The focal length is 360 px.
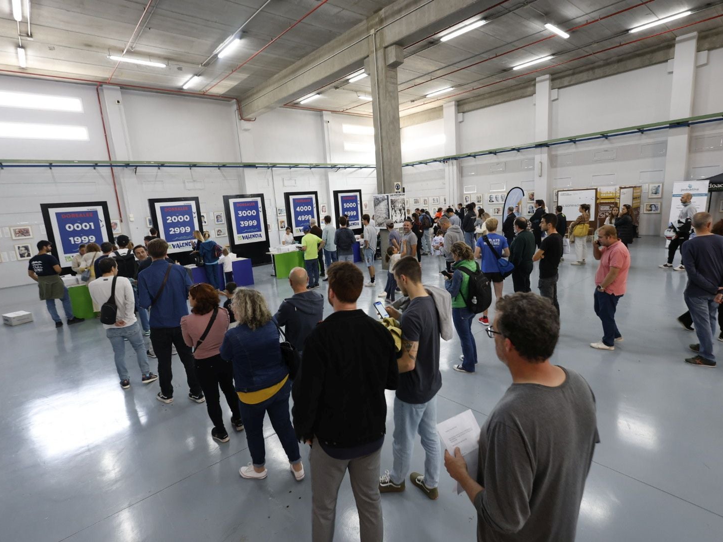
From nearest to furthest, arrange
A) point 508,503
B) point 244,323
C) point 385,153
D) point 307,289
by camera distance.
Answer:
point 508,503, point 244,323, point 307,289, point 385,153

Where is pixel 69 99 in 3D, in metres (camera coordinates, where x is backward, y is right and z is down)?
(-10.58, -8.36, -4.93)

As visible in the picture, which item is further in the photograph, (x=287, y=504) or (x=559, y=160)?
(x=559, y=160)

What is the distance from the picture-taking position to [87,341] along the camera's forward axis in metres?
6.21

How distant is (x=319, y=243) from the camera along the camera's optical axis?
889cm

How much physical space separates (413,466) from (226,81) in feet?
41.2

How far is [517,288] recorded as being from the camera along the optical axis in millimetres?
5632

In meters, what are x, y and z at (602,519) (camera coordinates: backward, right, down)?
(-2.20, 1.51, 1.55)

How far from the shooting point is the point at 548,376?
1.10 meters

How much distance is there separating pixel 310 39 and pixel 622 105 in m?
10.4

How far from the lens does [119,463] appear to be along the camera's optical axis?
312 cm

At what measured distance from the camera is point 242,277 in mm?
9555

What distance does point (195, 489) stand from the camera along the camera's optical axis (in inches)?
108

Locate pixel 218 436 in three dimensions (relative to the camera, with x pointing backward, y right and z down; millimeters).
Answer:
(-3286, -1284, 1493)

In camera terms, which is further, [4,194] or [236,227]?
[236,227]

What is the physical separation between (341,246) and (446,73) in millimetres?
7668

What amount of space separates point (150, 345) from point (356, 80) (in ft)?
32.5

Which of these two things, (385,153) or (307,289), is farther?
(385,153)

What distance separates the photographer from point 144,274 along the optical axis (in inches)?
148

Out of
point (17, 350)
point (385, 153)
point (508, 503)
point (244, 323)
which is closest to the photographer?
point (508, 503)

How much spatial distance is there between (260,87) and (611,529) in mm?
13784

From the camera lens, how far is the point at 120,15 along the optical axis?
7.44 metres

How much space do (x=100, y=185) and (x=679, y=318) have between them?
46.6 ft
